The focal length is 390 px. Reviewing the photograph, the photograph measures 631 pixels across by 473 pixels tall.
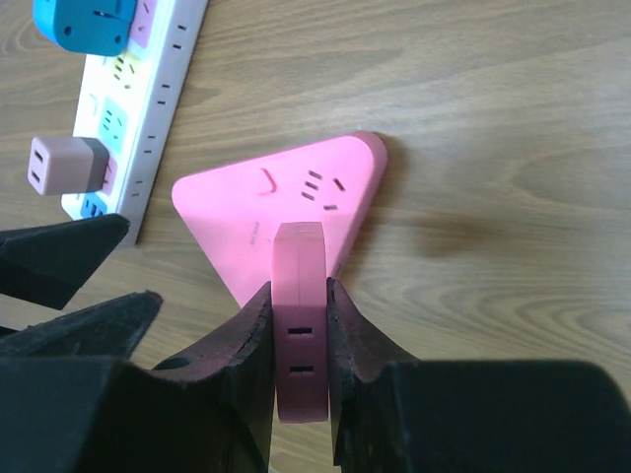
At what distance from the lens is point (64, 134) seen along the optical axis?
1.297ft

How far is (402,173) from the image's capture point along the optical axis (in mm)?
215

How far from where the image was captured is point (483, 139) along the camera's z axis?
19.0 centimetres

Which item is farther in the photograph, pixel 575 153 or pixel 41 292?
pixel 41 292

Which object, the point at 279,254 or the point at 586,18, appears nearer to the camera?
the point at 279,254

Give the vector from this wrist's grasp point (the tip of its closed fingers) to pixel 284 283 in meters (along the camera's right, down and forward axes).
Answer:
(-0.004, -0.006, -0.034)

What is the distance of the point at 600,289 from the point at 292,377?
5.92 inches

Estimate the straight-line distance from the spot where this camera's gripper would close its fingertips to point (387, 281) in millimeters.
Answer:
97

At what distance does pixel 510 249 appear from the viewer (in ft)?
0.634

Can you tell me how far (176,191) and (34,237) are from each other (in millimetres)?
86

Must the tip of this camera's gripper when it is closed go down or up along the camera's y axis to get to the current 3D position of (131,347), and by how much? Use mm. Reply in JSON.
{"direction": "down", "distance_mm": 33}

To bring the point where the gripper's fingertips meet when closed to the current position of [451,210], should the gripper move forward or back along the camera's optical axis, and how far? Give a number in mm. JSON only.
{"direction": "forward", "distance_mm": 56}

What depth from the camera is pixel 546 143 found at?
176 mm

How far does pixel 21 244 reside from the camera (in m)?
0.225

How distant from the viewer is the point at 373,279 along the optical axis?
9.39 inches

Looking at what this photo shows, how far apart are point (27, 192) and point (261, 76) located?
38.4cm

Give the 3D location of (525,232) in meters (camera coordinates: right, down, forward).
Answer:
(0.101, -0.004, 0.188)

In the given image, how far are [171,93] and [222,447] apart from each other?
28.0cm

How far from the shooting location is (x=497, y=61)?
180mm

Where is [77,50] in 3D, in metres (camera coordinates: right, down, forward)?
(-0.150, -0.118, 0.241)

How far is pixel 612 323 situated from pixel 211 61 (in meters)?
0.283

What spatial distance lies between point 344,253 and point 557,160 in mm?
112

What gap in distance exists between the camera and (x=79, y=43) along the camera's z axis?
239 mm

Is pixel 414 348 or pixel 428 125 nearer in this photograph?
pixel 428 125

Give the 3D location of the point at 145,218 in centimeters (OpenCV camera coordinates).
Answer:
(-15.5, -1.9, 35.0)

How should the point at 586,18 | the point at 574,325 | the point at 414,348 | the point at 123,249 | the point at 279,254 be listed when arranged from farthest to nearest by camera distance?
the point at 123,249, the point at 414,348, the point at 574,325, the point at 586,18, the point at 279,254

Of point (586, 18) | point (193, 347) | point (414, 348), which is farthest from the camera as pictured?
point (414, 348)
